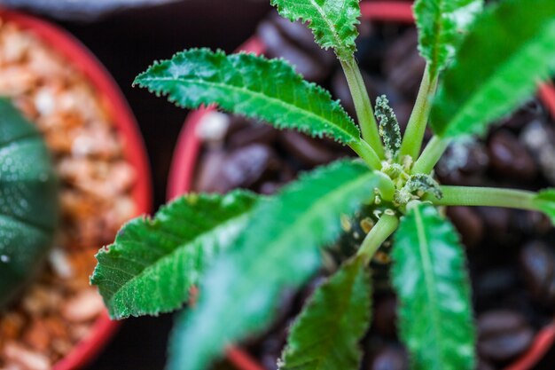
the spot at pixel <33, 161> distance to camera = 26 cm
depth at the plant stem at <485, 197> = 18 cm
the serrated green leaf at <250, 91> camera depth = 18 cm
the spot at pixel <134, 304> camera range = 18 cm
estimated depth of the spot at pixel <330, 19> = 19 cm
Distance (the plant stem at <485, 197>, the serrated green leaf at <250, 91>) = 4 cm
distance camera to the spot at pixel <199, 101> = 17 cm
